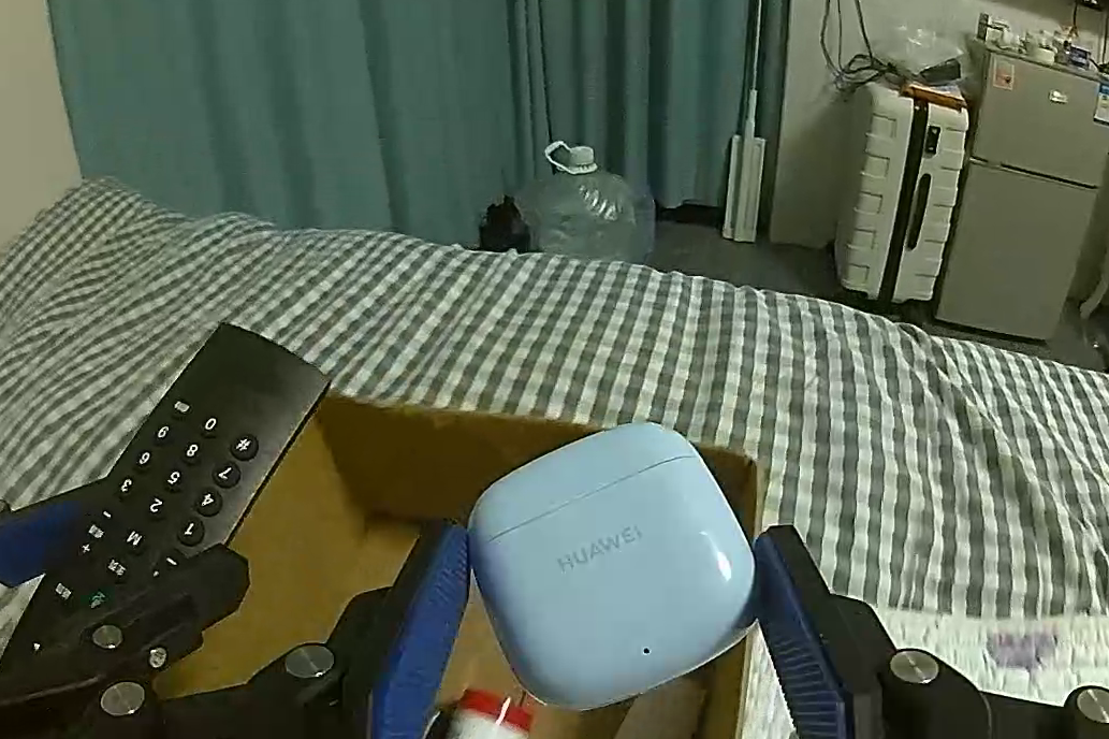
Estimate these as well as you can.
A vertical line sweeps across the photo from right to left. Which does it reach last, the red cap seen at [494, 709] or the remote?
Answer: the remote
From the camera's view, which side of the remote should you push, right or left, to slide it toward the red cap seen at [494, 709]?
Answer: left
Would the remote lead if the remote and the red cap seen at [494, 709] got reeled in toward the camera together?
Answer: yes
